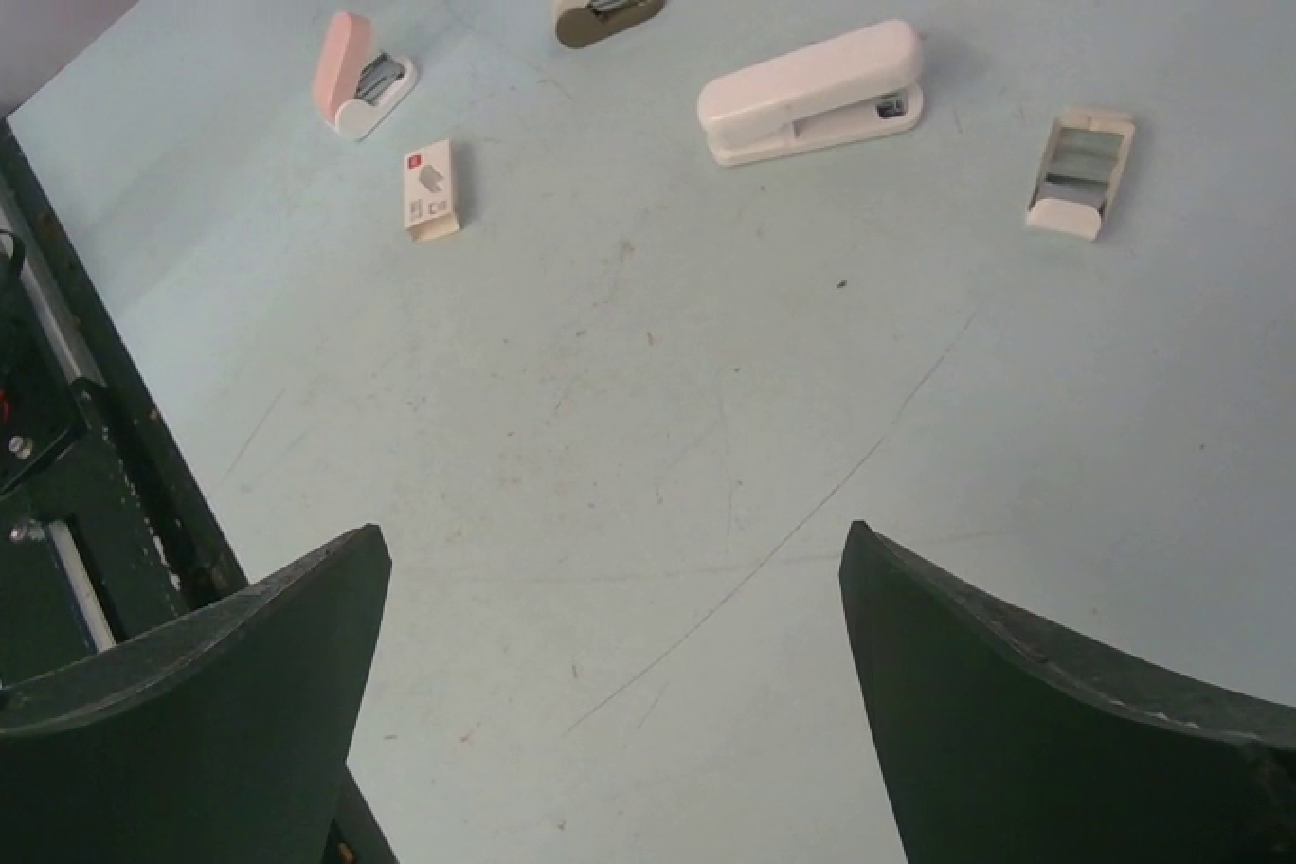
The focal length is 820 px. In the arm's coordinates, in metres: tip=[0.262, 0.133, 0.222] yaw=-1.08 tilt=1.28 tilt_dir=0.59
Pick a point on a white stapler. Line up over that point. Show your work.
White stapler: pixel (832, 95)
Going straight down, the gripper lands at: (762, 674)
Offset right in the picture ≈ 0.054 m
Offset up in the picture ≈ 0.256 m
Picture right, in the arm's axes = (cos(yaw), sin(yaw)) = (cos(-1.08), sin(-1.08)) = (0.471, -0.882)
Picture up, in the arm's axes = (-sin(yaw), cos(yaw)) = (0.882, 0.471)
Move = offset right × picture right + offset up × picture up = 0.054 × (0.471, -0.882) + 0.256 × (0.882, 0.471) = (0.251, 0.073) m
New position = tip + move = (0.262, 0.133) + (0.251, 0.073) = (0.513, 0.206) m
Distance to move = √(0.251² + 0.073²) = 0.261 m
Lined up before moving (within 0.02 m)? 0.261 ≥ 0.02, so no
